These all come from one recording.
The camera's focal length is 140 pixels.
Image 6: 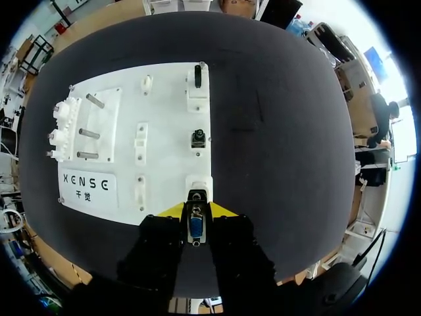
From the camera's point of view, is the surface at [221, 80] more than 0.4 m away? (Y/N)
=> N
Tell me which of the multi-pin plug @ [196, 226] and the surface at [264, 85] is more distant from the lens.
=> surface at [264, 85]
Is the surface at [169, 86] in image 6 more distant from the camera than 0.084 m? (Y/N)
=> Y
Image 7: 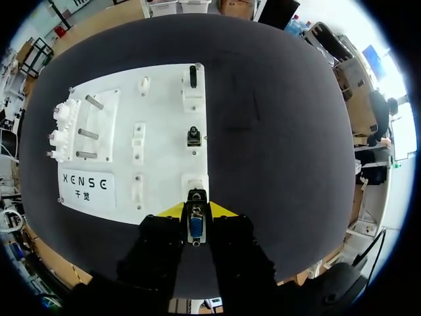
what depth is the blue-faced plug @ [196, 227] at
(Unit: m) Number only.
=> 0.091
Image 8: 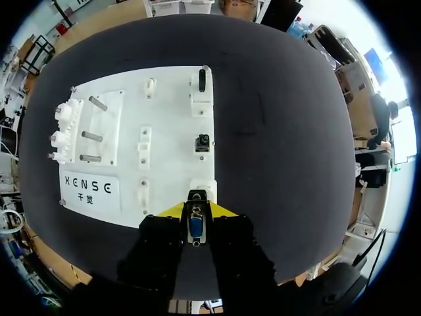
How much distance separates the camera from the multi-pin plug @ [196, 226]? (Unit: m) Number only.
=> 0.093
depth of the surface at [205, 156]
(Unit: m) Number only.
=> 0.184
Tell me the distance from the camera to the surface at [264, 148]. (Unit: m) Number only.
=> 0.201
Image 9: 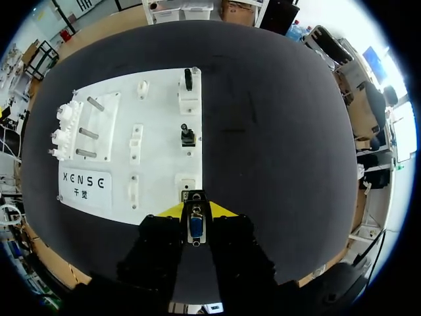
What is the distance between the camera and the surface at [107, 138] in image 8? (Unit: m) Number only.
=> 0.170
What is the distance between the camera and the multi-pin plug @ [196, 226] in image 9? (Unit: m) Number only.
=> 0.091
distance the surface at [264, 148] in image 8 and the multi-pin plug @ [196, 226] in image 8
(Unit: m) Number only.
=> 0.160
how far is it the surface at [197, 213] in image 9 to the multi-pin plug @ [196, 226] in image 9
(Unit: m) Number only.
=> 0.010
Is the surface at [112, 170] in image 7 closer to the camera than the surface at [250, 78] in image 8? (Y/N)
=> Y
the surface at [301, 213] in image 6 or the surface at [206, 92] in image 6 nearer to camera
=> surface at [206, 92] in image 6
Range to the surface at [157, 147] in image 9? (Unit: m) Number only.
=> 0.185
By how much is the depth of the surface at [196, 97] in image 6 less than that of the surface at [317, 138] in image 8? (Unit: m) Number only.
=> 0.045
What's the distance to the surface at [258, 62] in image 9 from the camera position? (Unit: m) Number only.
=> 0.227
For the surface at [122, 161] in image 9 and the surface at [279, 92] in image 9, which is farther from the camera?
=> surface at [279, 92] in image 9
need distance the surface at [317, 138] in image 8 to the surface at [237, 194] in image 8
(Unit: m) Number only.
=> 0.207
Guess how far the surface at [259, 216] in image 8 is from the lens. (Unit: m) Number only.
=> 0.191
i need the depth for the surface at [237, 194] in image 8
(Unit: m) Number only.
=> 0.191
